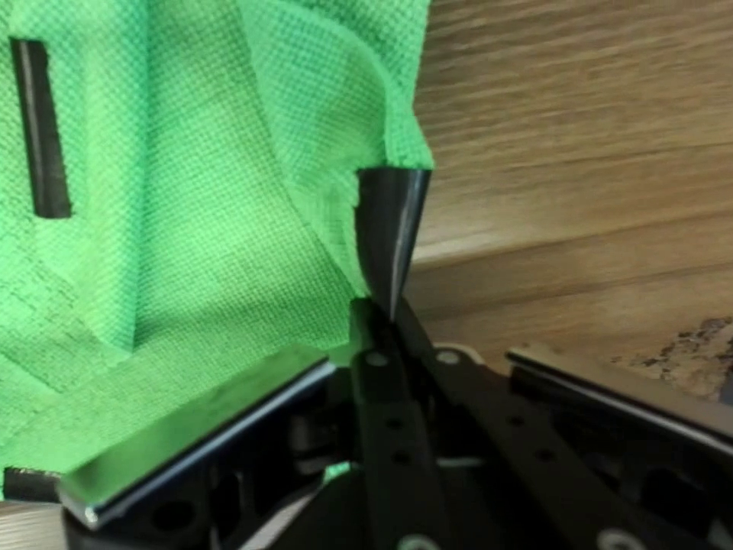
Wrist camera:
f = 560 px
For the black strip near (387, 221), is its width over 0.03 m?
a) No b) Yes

a)

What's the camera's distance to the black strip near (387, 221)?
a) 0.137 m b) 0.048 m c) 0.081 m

a)

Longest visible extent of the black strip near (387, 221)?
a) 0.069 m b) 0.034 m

b)

